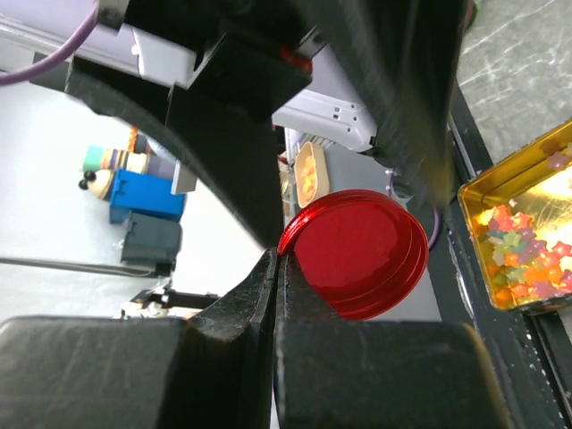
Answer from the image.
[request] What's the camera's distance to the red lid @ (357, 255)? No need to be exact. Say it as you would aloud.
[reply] six inches
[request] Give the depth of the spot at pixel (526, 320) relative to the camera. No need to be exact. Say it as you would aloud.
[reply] sixteen inches
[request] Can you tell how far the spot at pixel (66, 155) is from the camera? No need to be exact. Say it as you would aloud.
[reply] eighty-seven inches
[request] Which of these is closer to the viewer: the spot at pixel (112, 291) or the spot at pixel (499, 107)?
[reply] the spot at pixel (499, 107)
